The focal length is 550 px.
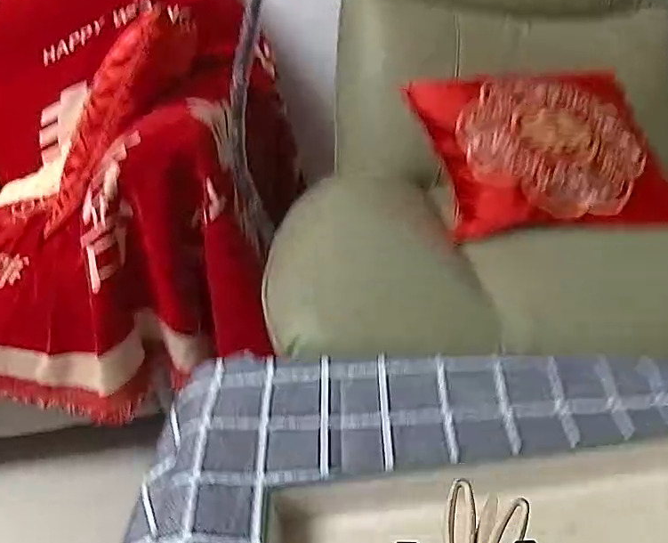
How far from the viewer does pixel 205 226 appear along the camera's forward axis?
741 millimetres

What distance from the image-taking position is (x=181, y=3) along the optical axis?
118.4 cm

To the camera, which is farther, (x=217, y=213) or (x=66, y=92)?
(x=66, y=92)

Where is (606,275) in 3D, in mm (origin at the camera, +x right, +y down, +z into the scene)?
(340, -6, 639)

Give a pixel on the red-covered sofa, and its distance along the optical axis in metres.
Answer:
(15, 209), 1.040 metres

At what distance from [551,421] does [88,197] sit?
2.176ft

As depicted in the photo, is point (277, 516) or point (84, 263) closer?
point (277, 516)

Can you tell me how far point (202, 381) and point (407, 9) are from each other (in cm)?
91.1

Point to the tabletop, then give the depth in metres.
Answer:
(363, 422), 0.338 metres

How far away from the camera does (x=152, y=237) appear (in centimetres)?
72.8

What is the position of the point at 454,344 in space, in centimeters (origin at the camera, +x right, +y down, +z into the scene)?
(12.3, 7.4, 55.1)

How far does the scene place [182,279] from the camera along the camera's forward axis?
2.495 feet

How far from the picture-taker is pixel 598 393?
337 millimetres

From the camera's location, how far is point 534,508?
261mm

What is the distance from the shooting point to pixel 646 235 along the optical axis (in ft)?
2.35

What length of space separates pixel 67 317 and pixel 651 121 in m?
1.16

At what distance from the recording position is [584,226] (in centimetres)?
74.3

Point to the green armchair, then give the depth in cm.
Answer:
[551, 253], 69.6 cm

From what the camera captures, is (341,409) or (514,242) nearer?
(341,409)

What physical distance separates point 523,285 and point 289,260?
282 mm
